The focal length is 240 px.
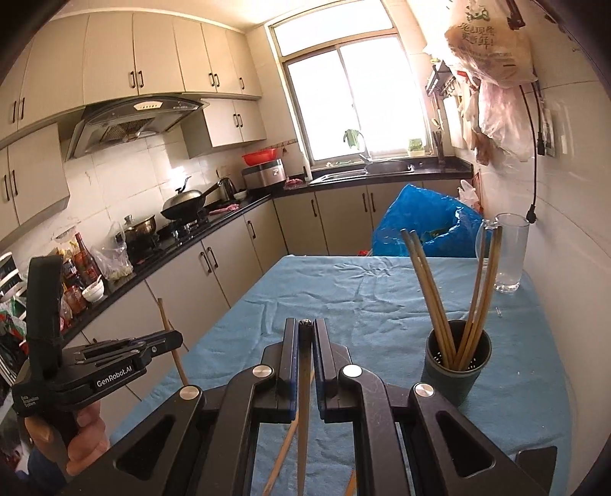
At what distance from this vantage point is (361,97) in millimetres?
1600

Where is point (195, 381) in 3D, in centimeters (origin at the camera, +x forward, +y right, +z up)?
(36.1, -19.4, -21.6)

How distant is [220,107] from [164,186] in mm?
767

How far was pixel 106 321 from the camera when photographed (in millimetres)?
693

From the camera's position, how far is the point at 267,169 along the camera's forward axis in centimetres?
162.6

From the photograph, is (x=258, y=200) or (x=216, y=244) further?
(x=258, y=200)

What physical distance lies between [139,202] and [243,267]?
873 mm

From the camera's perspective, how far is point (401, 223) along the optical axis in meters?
0.76

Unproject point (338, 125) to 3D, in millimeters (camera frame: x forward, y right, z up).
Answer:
(1841, 338, 1259)

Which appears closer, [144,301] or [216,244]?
[144,301]

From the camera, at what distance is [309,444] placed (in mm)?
234

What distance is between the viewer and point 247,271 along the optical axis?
4.984ft

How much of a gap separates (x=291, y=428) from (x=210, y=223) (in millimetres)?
1239

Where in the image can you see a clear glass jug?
[509, 252]

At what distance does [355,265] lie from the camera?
23.81 inches

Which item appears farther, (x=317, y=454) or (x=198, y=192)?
(x=198, y=192)

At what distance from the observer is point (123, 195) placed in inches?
45.82

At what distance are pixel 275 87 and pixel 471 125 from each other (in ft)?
6.02
